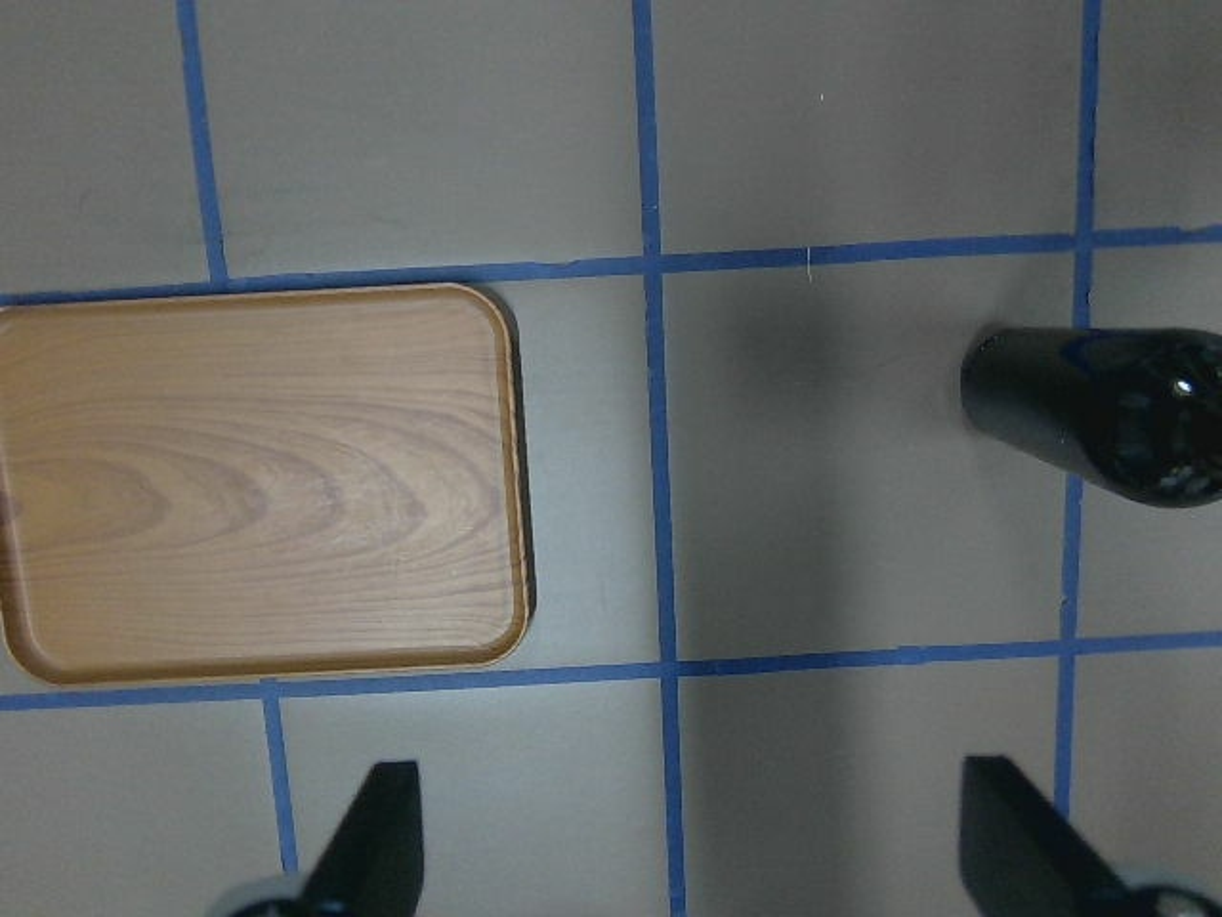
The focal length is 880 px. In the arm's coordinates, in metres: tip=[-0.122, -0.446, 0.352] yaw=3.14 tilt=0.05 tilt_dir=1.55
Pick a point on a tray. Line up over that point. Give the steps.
Tray: at (273, 482)
Going straight down, the gripper lands at: (638, 463)
Offset right in the image ≈ -0.212 m
Offset up in the image ≈ -0.009 m
Image right, in the arm's axes = (cos(yaw), sin(yaw)) = (cos(3.14), sin(3.14)) = (-1.000, 0.002)
Image up, in the arm's axes = (-sin(yaw), cos(yaw)) = (-0.002, -1.000)
Move = offset right × image right + offset up × image up = -0.212 × (-1.000, 0.002) + (-0.009) × (-0.002, -1.000) = (0.212, 0.009) m
Goal = tip + move = (-0.122, -0.446) + (0.212, 0.009) = (0.090, -0.437) m
Length of the move = √(0.212² + 0.009²) = 0.212 m
Lined up to begin with (within 0.02 m)? 0.212 ≥ 0.02, so no
